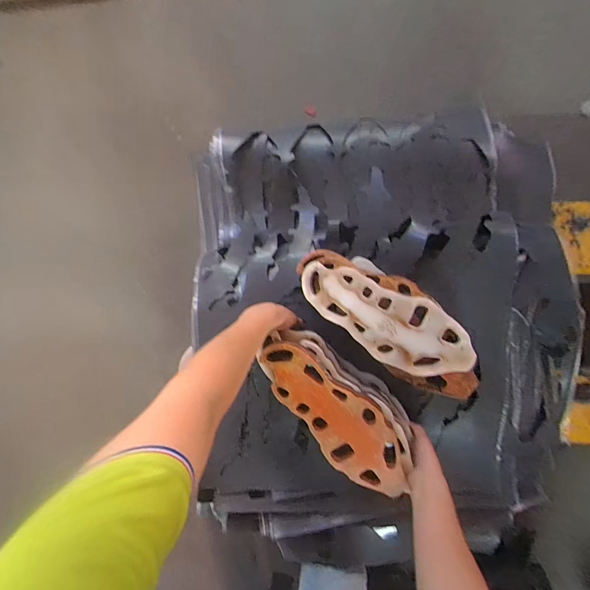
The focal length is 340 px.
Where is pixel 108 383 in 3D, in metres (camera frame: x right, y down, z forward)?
(-0.687, 0.324, 1.256)

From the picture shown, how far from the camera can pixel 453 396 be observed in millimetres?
515

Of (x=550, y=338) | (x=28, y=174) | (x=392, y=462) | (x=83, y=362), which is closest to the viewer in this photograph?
(x=392, y=462)

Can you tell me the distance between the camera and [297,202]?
70.9 centimetres

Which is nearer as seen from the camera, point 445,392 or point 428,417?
point 445,392

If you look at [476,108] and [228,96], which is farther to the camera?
[228,96]

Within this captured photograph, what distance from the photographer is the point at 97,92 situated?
1031mm

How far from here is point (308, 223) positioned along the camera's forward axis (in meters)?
0.688

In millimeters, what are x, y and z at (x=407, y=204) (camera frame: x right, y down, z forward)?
(236, -189, 715)

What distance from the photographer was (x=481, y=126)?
2.316 feet

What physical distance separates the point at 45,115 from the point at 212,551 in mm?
1503

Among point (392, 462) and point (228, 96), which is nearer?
point (392, 462)

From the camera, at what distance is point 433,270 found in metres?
0.604

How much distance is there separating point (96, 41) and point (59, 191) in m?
0.470

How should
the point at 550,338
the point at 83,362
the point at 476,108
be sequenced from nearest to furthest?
the point at 550,338 < the point at 476,108 < the point at 83,362

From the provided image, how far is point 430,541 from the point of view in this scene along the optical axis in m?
0.439

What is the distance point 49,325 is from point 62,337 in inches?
2.57

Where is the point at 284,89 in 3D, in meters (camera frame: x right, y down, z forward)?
(-0.030, -0.585, 0.974)

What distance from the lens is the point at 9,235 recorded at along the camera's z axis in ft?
3.965

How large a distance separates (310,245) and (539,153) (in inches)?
23.56

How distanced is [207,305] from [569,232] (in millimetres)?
832

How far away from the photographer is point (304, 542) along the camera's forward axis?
69.1cm

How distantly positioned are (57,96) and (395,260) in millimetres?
1149
